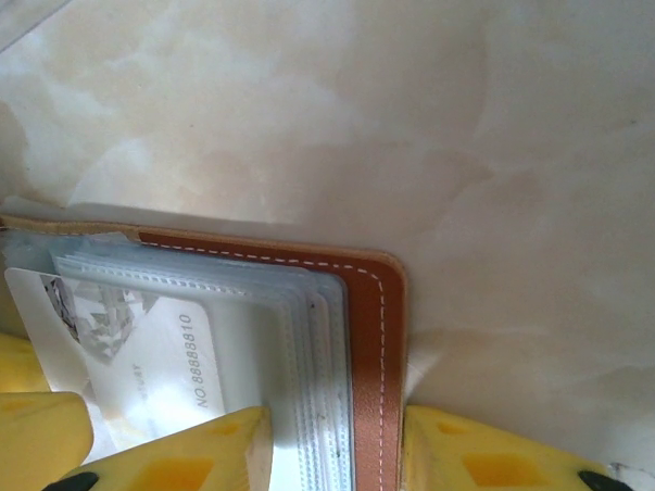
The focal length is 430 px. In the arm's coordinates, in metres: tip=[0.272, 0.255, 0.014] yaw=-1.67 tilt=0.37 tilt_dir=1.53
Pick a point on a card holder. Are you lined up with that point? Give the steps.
Card holder: at (372, 357)
Going straight down, the gripper lands at: (339, 426)
Gap right in the picture ≈ 0.006 m
Gap up in the picture ≈ 0.020 m
Picture right, in the arm's axes = (cos(yaw), sin(yaw)) = (cos(-1.67), sin(-1.67)) = (-0.099, -0.995)
Picture up, in the arm's axes = (-sin(yaw), cos(yaw)) = (0.995, -0.099)
Move = gap right × picture right + gap up × picture up = 0.006 × (-0.099, -0.995) + 0.020 × (0.995, -0.099) = (0.019, -0.008) m
Target = tip + move = (0.272, 0.255) + (0.019, -0.008) = (0.291, 0.247) m
Distance to move = √(0.019² + (-0.008)²) = 0.021 m
Lined up (within 0.02 m)? 0.021 ≥ 0.02, so no
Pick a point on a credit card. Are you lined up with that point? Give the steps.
Credit card: at (151, 369)
Going straight down, the gripper lands at: (339, 426)
Gap right in the picture ≈ -0.043 m
Gap up in the picture ≈ 0.009 m
Picture right, in the arm's axes = (cos(yaw), sin(yaw)) = (cos(-1.67), sin(-1.67)) = (-0.099, -0.995)
Picture up, in the arm's axes = (-sin(yaw), cos(yaw)) = (0.995, -0.099)
Move = gap right × picture right + gap up × picture up = -0.043 × (-0.099, -0.995) + 0.009 × (0.995, -0.099) = (0.013, 0.042) m
Target = tip + move = (0.272, 0.255) + (0.013, 0.042) = (0.285, 0.297) m
Distance to move = √(0.013² + 0.042²) = 0.044 m
Lined up (within 0.02 m)? 0.044 ≥ 0.02, so no
